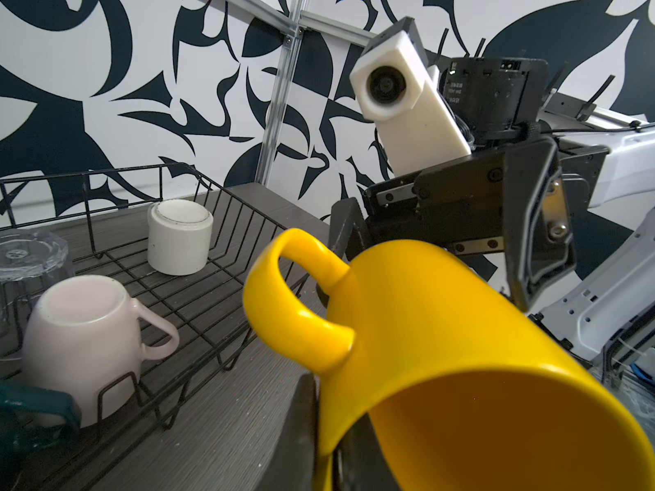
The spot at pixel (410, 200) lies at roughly 0.20 meters from the camera.
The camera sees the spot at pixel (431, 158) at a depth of 0.18 meters.
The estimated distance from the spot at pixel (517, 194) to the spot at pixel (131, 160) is 0.66 meters.
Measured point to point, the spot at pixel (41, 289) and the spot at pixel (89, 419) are 0.12 meters apart.
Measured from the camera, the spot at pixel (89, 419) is 0.23 meters away.
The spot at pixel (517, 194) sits 0.12 meters from the camera.
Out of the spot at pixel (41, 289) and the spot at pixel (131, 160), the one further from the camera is the spot at pixel (131, 160).
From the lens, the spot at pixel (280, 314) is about 0.07 meters away.
